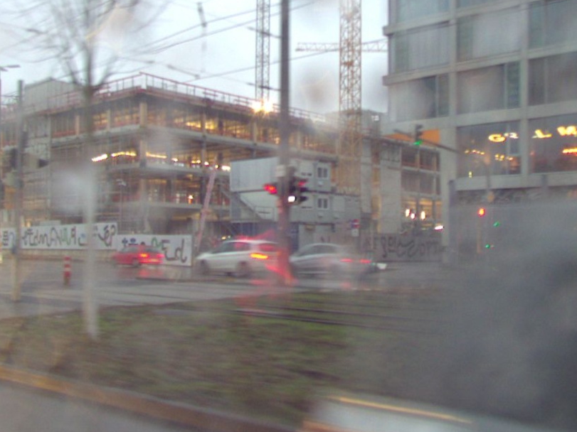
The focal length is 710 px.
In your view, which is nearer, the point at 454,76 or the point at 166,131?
the point at 454,76

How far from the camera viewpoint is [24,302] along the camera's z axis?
47.7 ft

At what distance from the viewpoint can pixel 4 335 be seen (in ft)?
33.6

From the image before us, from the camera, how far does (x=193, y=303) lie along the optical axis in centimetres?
1483

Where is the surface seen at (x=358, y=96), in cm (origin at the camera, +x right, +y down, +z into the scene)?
(737, -1239, 7615)

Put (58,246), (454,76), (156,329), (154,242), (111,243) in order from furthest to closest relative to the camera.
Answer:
(58,246) > (111,243) > (154,242) > (454,76) > (156,329)

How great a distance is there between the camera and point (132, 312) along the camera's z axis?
1288cm

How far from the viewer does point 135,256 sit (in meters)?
43.3

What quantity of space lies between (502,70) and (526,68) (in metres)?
1.43

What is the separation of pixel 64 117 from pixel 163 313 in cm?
6997

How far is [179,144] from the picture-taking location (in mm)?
73009

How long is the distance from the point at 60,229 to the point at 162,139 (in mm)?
13645

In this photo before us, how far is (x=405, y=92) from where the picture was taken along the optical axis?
4490 cm

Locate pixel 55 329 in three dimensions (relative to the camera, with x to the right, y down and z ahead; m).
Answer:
(-3.67, 1.73, 10.94)

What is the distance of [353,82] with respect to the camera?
7545 centimetres

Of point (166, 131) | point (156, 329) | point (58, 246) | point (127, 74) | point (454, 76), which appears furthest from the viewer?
point (166, 131)

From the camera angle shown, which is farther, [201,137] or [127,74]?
[201,137]

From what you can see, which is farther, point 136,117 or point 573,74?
point 136,117

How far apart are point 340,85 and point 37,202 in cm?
3515

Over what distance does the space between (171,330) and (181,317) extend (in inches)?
41.4

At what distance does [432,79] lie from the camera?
143 feet

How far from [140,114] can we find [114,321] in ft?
193

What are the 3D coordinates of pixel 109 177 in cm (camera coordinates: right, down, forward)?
(-1778, -374, 6944)
